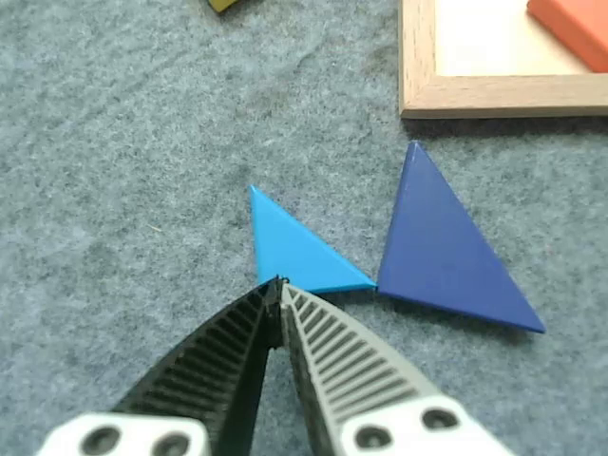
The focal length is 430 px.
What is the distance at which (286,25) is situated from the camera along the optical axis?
0.461ft

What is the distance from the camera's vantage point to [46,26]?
0.15 meters

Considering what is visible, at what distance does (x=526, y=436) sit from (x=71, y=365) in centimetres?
14.1

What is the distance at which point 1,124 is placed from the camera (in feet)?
0.48

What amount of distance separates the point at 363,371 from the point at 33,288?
0.11m

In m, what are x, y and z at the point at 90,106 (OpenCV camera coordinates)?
(-0.071, -0.040, 0.144)

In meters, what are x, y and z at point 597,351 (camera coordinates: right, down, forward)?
(0.086, 0.037, 0.126)

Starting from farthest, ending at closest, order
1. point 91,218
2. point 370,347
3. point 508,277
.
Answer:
point 91,218
point 508,277
point 370,347

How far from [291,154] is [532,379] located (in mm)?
99

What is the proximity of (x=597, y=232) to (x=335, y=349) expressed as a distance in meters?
0.09

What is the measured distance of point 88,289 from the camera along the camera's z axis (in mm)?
139

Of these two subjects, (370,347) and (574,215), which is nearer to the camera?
(370,347)

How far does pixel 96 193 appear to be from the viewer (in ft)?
0.46

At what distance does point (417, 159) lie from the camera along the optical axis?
0.12 metres

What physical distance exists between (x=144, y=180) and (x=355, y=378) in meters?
0.10

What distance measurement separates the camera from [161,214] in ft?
0.46

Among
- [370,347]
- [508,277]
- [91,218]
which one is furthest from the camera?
[91,218]

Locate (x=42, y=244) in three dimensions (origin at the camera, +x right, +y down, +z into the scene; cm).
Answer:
(-8.6, 0.6, 14.1)

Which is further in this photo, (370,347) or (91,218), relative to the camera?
(91,218)

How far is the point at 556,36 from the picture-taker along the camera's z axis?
129 mm

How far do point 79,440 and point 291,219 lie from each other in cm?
7.7

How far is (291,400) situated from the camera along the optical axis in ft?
0.43
